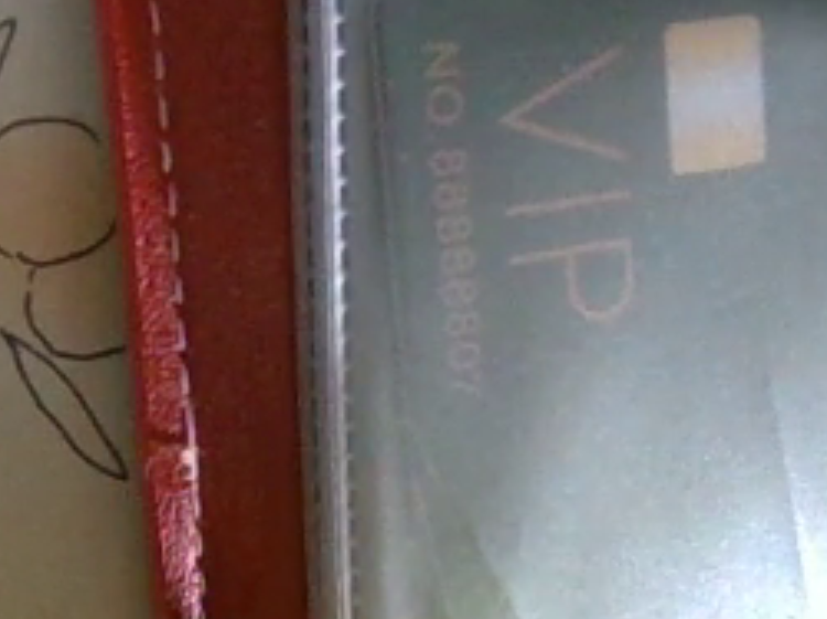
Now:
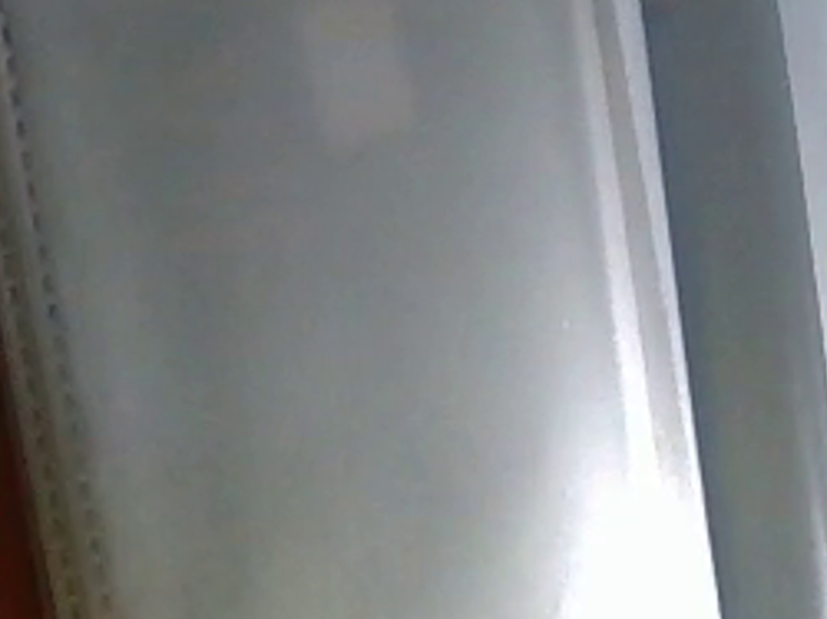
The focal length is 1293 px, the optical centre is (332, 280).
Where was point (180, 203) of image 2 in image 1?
moved
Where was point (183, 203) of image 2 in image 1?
moved
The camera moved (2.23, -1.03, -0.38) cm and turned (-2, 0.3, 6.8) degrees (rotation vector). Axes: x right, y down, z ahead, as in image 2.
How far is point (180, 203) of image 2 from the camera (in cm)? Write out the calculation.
Match in image 1: it moved, so can't triangulate
Depth by eye ≈ 9.3 cm
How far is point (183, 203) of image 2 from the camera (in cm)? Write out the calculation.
Match in image 1: it moved, so can't triangulate
Depth by eye ≈ 9.3 cm
